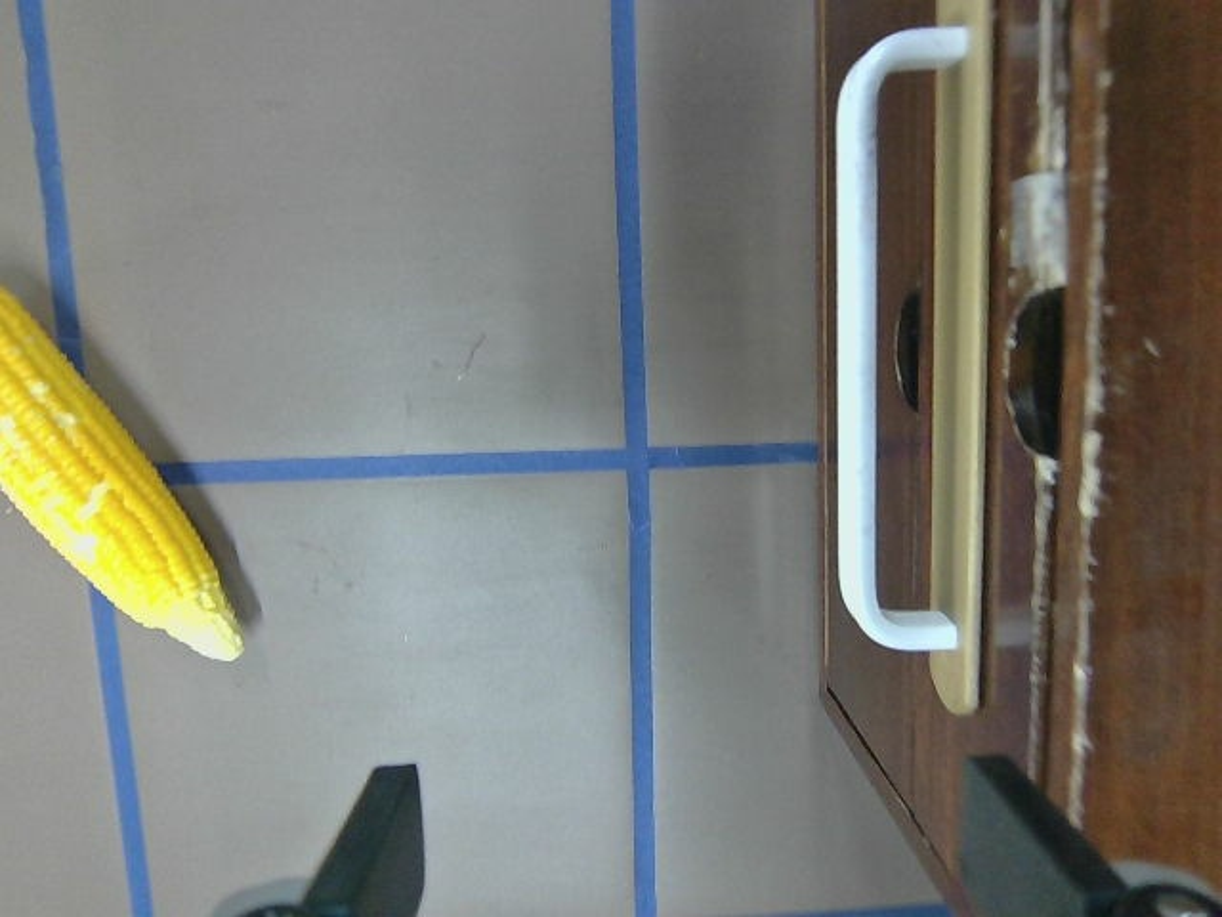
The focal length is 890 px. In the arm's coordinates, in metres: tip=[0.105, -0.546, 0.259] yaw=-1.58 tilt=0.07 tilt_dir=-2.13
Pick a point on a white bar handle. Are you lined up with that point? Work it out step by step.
White bar handle: pixel (919, 48)
Going straight down, the gripper lands at: (616, 508)
Offset right in the picture ≈ 0.074 m
Offset up in the picture ≈ 0.150 m
Picture right, in the arm's axes = (cos(yaw), sin(yaw)) = (cos(-1.58), sin(-1.58)) = (-0.009, -1.000)
Picture up, in the arm's axes = (-sin(yaw), cos(yaw)) = (1.000, -0.009)
Move = offset right × picture right + offset up × picture up = 0.074 × (-0.009, -1.000) + 0.150 × (1.000, -0.009) = (0.149, -0.075) m
Goal = tip + move = (0.105, -0.546) + (0.149, -0.075) = (0.254, -0.621) m
Distance to move = √(0.149² + (-0.075)²) = 0.167 m
Lined up (within 0.02 m)? 0.167 ≥ 0.02, so no
